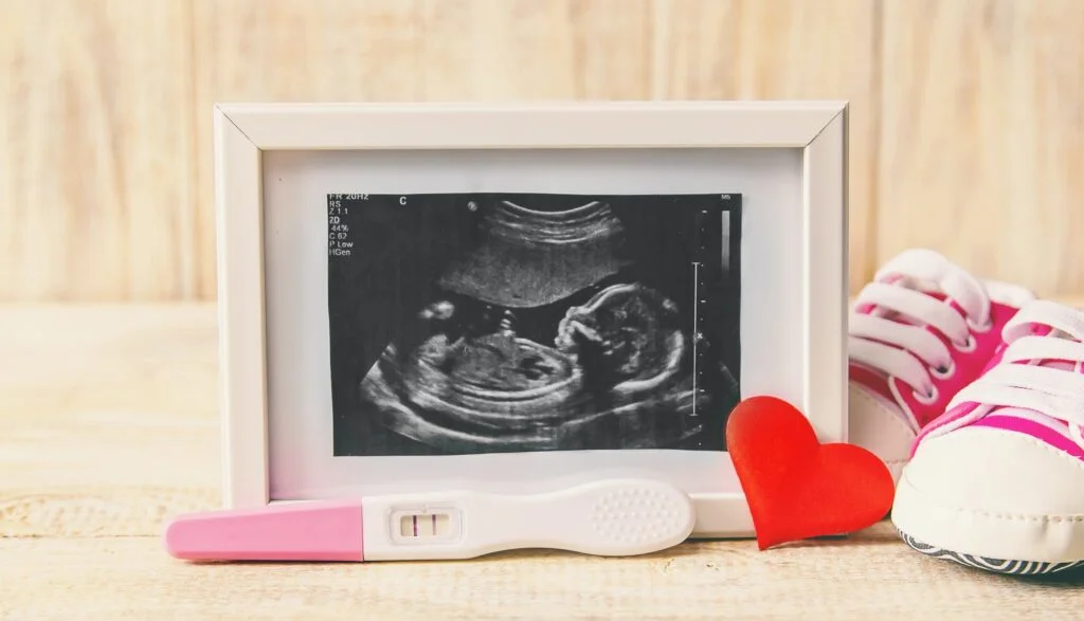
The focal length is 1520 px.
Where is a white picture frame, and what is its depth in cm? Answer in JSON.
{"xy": [539, 131], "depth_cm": 40.6}
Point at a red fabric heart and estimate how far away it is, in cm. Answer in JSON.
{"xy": [802, 476], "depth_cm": 40.5}
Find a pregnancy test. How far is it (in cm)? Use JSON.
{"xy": [443, 527], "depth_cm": 40.3}
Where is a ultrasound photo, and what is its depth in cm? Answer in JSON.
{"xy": [533, 323], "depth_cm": 41.1}
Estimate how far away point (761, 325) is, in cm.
41.5
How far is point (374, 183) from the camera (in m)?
0.409
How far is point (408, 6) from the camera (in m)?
0.490
